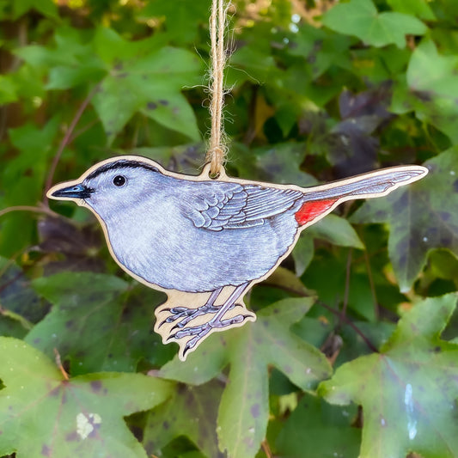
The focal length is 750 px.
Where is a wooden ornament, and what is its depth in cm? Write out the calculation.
Position in the image: (207, 233)
Edges: (50, 197), (426, 171)
Apparent span = √((426 - 50)² + (197 - 171)²) = 377 px
Actual span ≈ 10.5 cm
Distance from the camera = focal length · actual span / apparent span = 750 · 10.5 / 377 = 20.9 cm
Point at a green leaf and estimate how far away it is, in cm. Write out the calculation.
Position in the image: (253, 372)
Edges: (218, 437), (311, 298)
Apparent span = √((311 - 218)² + (437 - 298)²) = 167 px
Actual span ≈ 5.3 cm
Distance from the camera = focal length · actual span / apparent span = 750 · 5.3 / 167 = 23.8 cm
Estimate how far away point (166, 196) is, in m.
0.208
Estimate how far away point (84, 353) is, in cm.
24.8
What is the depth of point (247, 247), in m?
0.211
